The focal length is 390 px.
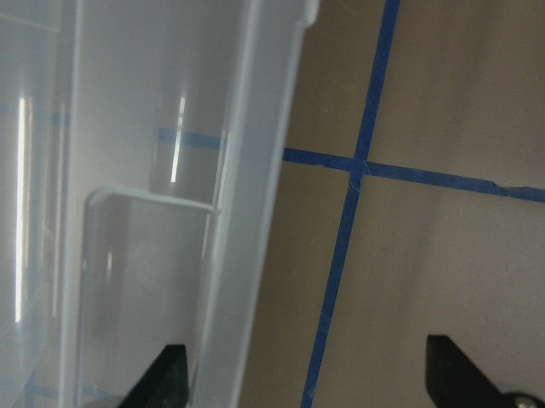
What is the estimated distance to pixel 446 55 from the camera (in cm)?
27.2

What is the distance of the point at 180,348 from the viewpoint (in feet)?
0.452

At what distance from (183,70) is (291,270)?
0.171m

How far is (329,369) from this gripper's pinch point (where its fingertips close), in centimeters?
19.8

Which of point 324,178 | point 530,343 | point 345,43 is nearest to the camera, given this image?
point 345,43

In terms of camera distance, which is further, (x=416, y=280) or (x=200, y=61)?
(x=416, y=280)

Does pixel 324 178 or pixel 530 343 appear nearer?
pixel 324 178

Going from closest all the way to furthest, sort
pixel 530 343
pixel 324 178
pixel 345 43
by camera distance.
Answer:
pixel 345 43 < pixel 324 178 < pixel 530 343

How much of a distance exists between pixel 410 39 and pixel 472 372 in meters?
0.226

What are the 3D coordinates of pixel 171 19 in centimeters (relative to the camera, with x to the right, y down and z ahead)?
(-7.3, -12.5, 27.0)

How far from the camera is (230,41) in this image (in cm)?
27.3

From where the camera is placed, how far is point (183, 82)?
0.919 ft

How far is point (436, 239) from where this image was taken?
0.305m

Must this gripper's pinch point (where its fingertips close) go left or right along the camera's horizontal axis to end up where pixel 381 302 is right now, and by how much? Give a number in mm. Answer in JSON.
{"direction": "right", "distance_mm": 73}

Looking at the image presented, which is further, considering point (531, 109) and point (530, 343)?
point (530, 343)

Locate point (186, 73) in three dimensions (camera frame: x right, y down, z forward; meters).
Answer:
(-0.064, -0.091, 0.279)

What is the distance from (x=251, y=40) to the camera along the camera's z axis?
0.893 feet

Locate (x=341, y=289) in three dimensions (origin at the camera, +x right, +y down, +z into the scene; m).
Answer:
(0.051, 0.071, 0.317)

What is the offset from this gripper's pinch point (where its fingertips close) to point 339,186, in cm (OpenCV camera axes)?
(3.6, -7.1, 13.7)

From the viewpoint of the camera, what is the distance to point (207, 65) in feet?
0.909

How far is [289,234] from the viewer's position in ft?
1.005

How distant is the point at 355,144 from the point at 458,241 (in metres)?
0.112

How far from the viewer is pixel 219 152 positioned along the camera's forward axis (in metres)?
0.292

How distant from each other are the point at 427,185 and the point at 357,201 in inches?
2.11

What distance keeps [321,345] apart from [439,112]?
20.7 centimetres

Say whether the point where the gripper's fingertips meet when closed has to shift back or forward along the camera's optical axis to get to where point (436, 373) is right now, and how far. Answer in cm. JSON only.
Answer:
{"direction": "back", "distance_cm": 2.3}

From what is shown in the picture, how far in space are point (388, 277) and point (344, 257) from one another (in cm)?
4.0
